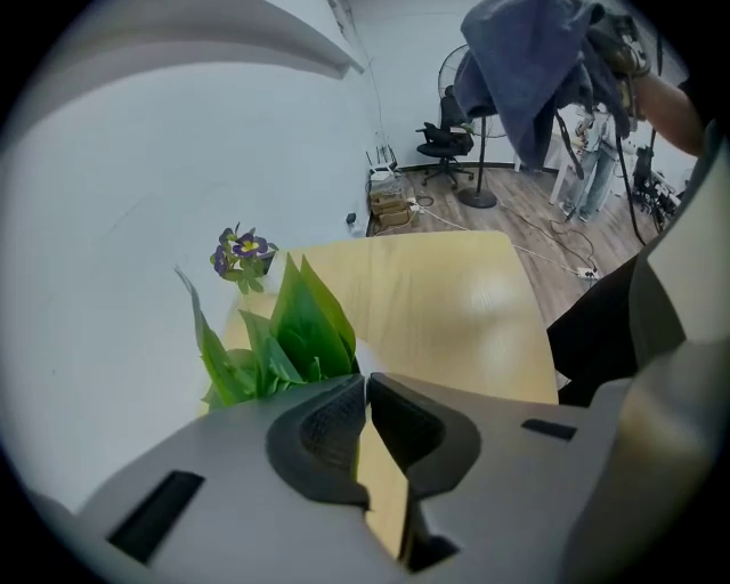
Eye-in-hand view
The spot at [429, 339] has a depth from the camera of 230 millimeters.
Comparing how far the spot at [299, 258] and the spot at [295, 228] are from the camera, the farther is the spot at [295, 228].
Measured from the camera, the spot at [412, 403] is 66 millimeters away.
